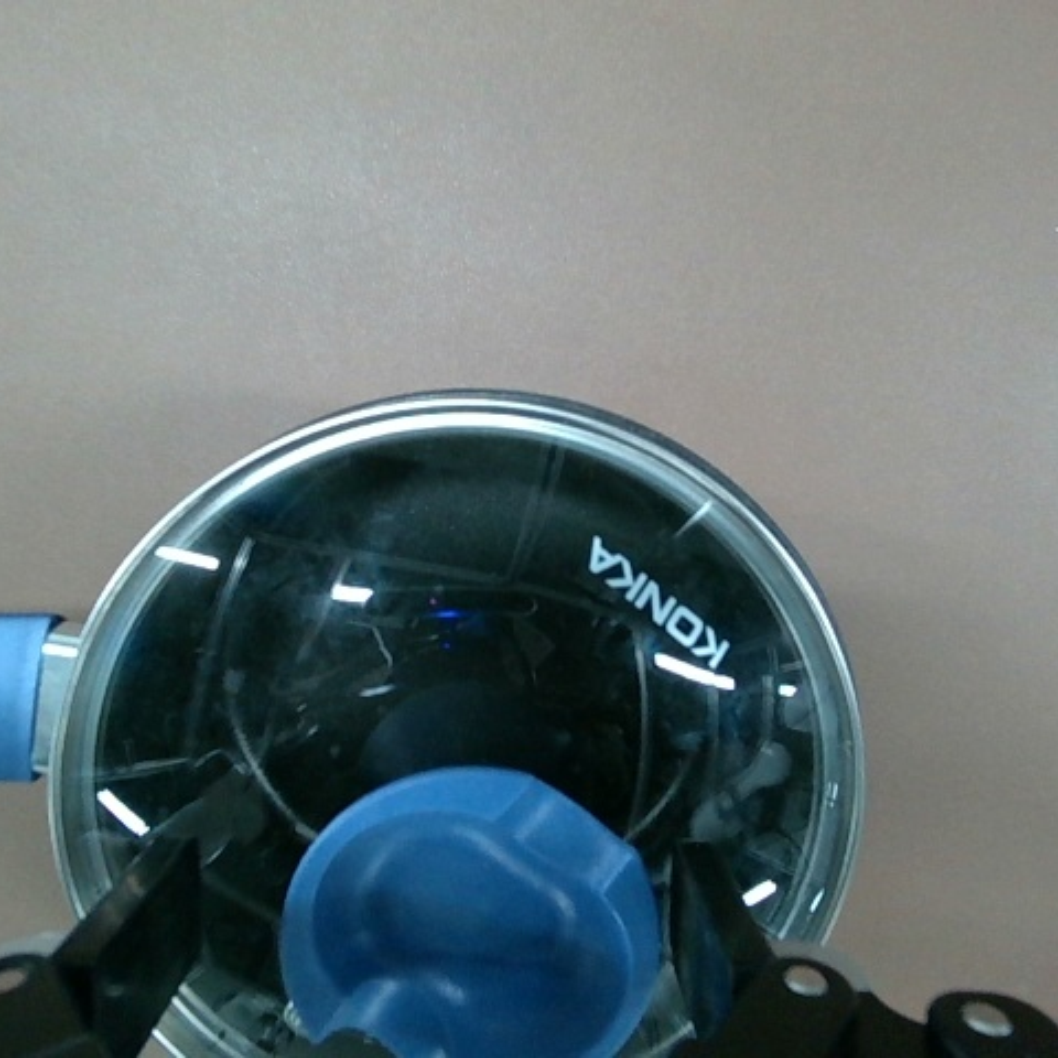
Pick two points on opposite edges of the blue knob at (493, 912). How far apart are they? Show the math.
Actual size ≈ 6.0 cm
Opposite edges: (283, 912), (657, 912)
Size in the image = 657 - 283 = 374 px
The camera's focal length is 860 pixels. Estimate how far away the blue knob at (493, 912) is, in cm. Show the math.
Distance = focal length * actual size / size in the image = 860 * 6.0 / 374 = 13.8 cm
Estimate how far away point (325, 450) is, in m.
0.168
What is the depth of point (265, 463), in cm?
17.0
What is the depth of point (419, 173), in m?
0.245
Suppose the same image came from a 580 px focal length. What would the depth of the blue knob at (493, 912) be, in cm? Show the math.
Distance = focal length * actual size / size in the image = 580 * 6.0 / 374 = 9.3 cm
